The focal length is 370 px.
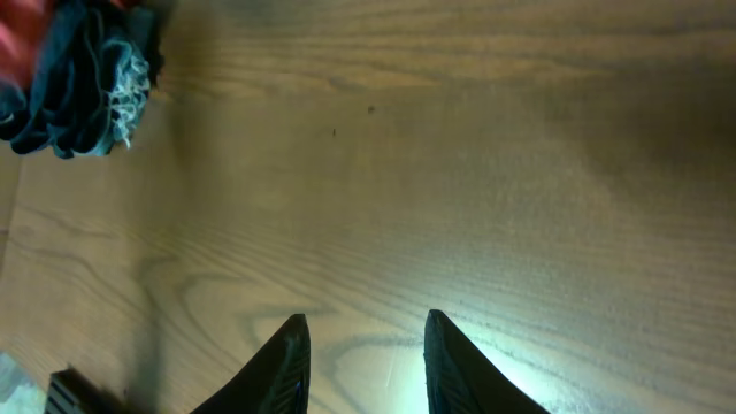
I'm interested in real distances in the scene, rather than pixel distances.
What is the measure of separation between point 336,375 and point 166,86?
403 millimetres

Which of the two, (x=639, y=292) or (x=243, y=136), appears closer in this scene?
(x=639, y=292)

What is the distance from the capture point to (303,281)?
0.32 metres

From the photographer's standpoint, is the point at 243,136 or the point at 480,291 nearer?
the point at 480,291

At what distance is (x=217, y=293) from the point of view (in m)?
0.37

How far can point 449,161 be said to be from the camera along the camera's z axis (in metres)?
0.26

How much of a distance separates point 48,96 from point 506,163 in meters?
0.50

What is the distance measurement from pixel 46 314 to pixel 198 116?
0.46 meters

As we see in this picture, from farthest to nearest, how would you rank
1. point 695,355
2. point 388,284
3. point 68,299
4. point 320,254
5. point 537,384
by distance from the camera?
point 68,299, point 320,254, point 388,284, point 537,384, point 695,355

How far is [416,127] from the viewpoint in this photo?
273 millimetres

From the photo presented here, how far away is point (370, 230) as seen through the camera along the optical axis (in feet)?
0.94

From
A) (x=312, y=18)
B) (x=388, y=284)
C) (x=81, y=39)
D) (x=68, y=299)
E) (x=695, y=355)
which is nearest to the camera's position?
(x=695, y=355)

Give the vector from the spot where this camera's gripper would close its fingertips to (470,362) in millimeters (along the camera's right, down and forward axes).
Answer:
(19, -6, -28)

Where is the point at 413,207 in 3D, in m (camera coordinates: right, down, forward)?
(0.035, 0.002, 0.268)

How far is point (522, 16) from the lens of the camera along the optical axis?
0.24 m

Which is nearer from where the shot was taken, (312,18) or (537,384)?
(537,384)

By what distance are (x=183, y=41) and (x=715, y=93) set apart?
50.3 centimetres

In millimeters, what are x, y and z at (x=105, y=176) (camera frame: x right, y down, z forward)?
(-372, -41, 531)

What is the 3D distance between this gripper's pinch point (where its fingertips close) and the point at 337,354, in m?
0.21

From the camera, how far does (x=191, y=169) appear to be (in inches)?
16.50

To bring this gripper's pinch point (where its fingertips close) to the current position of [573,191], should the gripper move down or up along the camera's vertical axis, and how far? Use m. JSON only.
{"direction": "up", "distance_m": 0.043}

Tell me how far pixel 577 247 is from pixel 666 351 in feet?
0.21

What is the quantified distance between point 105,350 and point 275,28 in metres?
0.46

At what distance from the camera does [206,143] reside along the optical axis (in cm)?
40.8

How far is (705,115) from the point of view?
7.37 inches

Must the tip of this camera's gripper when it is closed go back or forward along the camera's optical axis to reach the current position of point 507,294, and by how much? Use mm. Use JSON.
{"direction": "forward", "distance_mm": 134}

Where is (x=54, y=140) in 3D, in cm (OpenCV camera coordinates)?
(-37.1, -7.7, 44.2)
